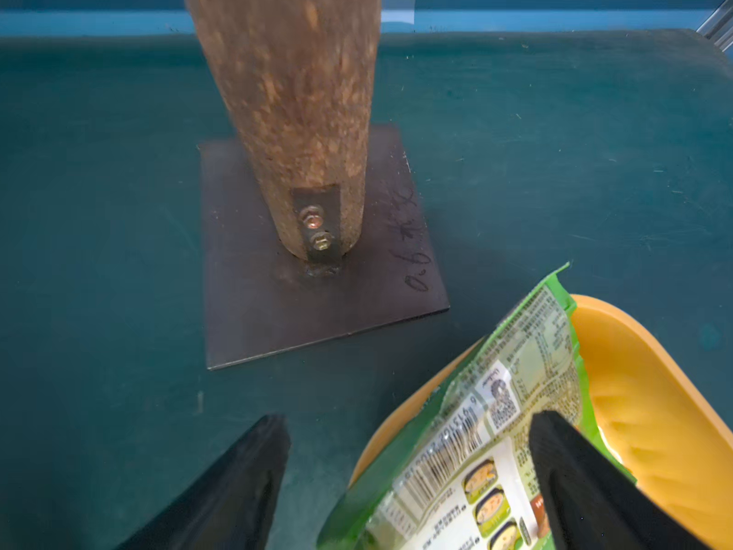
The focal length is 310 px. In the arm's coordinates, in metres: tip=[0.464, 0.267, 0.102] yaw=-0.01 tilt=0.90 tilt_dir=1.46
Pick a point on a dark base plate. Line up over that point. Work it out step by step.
Dark base plate: pixel (273, 308)
Where the gripper would land: (384, 423)
Error right in the image ≈ -0.070 m
Error up in the image ≈ 0.057 m
Image right, in the arm's axes = (cos(yaw), sin(yaw)) = (cos(-0.01), sin(-0.01)) = (1.000, -0.010)
Image up, in the arm's axes = (-sin(yaw), cos(yaw)) = (0.010, 1.000)
Move = error right · image right + error up · image up = -0.070 · (1.000, -0.010) + 0.057 · (0.010, 1.000) = (-0.069, 0.058) m
Target = tip + move = (0.464, 0.267) + (-0.069, 0.058) = (0.395, 0.325) m
Distance to move = √((-0.069)² + 0.058²) = 0.090 m
Lined up before the move (within 0.02 m)? 0.090 ≥ 0.02, so no
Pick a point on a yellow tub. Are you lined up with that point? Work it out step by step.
Yellow tub: pixel (695, 470)
Where the gripper would land: (384, 423)
Error right in the image ≈ 0.151 m
Error up in the image ≈ -0.017 m
Image right, in the arm's axes = (cos(yaw), sin(yaw)) = (cos(-0.01), sin(-0.01)) = (1.000, -0.010)
Image up, in the arm's axes = (-sin(yaw), cos(yaw)) = (0.010, 1.000)
Move = error right · image right + error up · image up = 0.151 · (1.000, -0.010) + (-0.017) · (0.010, 1.000) = (0.151, -0.019) m
Target = tip + move = (0.464, 0.267) + (0.151, -0.019) = (0.615, 0.248) m
Distance to move = √(0.151² + (-0.019)²) = 0.152 m
Lined up (within 0.02 m)? 0.152 ≥ 0.02, so no
